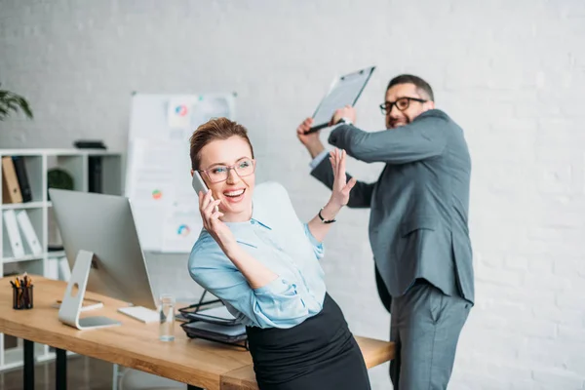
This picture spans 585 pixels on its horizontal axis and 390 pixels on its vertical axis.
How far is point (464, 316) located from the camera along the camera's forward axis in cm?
265

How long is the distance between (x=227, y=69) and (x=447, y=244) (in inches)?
85.7

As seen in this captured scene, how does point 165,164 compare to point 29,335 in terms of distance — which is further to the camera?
point 165,164

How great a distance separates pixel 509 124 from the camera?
132 inches

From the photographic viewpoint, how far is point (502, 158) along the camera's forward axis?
11.1ft

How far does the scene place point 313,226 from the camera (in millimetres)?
2219

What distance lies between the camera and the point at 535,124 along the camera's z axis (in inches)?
129

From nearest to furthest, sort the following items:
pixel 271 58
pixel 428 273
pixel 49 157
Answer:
pixel 428 273
pixel 271 58
pixel 49 157

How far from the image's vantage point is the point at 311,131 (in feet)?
9.87

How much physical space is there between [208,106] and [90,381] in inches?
67.0

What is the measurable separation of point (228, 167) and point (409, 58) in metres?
2.02

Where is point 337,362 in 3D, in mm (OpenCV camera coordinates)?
(118, 434, 1923)

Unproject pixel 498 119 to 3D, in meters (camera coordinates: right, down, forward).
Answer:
(0.94, -0.35, 3.38)

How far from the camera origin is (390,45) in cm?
370

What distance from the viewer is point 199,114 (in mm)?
4227

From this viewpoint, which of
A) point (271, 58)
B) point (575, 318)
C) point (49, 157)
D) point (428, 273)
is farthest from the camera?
point (49, 157)

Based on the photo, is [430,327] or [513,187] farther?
[513,187]

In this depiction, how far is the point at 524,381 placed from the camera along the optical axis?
3.37m

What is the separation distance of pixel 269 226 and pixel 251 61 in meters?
2.46

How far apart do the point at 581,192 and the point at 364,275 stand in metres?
1.20

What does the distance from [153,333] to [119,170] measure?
9.04ft

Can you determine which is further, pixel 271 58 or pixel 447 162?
pixel 271 58

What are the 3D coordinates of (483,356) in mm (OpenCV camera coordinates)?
(905, 766, 3514)
